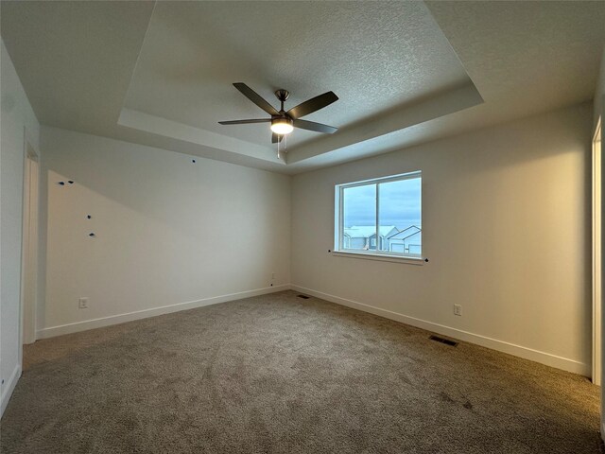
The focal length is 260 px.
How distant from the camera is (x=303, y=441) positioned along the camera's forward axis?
151cm

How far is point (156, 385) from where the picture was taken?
2021 mm

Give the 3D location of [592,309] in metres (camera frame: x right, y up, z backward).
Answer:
(2.46, -0.70, -2.20)

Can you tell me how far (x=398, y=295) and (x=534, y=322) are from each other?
1.40m

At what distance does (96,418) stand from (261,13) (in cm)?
275

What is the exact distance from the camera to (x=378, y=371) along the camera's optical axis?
7.42 ft

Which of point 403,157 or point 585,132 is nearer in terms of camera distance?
point 585,132

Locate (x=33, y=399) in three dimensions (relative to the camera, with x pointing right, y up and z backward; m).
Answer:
(-1.91, -1.22, -1.84)

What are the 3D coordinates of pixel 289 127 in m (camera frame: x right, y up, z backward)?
(-0.12, 0.95, -2.47)

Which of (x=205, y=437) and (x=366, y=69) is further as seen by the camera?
(x=366, y=69)

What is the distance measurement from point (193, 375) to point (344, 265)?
2.71 metres

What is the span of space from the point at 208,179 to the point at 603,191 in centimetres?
424

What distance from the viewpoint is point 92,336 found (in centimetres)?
293

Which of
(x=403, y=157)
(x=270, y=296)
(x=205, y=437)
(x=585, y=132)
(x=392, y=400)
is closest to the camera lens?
(x=205, y=437)

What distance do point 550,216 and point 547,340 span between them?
117 centimetres

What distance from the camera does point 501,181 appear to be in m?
2.70

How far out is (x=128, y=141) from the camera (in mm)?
3387

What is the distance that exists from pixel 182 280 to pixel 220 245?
2.57ft

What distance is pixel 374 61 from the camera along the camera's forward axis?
79.6 inches

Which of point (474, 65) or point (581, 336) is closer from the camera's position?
point (474, 65)

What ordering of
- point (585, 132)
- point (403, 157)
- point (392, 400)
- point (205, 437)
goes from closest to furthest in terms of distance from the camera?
1. point (205, 437)
2. point (392, 400)
3. point (585, 132)
4. point (403, 157)

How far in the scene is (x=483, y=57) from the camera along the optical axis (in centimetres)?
169

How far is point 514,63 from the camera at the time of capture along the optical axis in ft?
5.72
